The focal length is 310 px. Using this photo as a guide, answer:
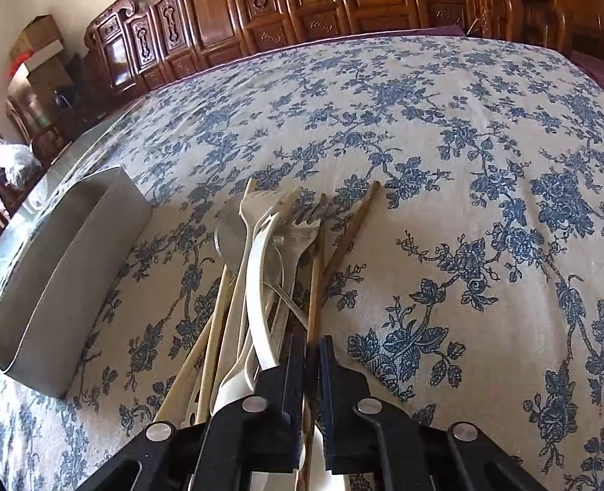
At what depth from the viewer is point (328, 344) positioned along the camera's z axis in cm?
11.0

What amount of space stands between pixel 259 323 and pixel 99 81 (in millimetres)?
2129

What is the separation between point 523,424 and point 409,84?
0.334 m

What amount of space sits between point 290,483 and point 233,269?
0.124 metres

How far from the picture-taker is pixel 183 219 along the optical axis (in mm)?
243

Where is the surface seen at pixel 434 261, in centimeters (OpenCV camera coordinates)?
(7.1, 0.8, 15.3)

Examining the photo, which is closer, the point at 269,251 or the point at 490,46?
the point at 269,251

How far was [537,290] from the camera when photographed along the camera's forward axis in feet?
0.403

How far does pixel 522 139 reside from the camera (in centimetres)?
19.7

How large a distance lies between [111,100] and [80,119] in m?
0.228

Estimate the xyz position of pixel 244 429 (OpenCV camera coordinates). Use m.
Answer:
(-0.015, 0.045, 0.065)

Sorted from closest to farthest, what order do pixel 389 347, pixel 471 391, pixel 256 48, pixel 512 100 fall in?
1. pixel 471 391
2. pixel 389 347
3. pixel 512 100
4. pixel 256 48

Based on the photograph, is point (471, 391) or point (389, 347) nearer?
point (471, 391)

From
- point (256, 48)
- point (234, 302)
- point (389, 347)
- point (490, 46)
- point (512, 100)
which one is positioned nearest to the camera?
point (389, 347)

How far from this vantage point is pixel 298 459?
0.060 m

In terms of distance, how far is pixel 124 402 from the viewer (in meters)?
0.148

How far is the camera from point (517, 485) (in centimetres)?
3.9

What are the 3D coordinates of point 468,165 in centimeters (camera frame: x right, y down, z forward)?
(11.9, -6.0, 19.3)

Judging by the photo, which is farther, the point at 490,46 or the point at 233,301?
the point at 490,46

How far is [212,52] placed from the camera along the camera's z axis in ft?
3.833

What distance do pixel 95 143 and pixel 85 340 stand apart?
1.964ft

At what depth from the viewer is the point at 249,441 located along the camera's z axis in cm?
6.3

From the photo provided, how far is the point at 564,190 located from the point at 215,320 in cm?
24.5
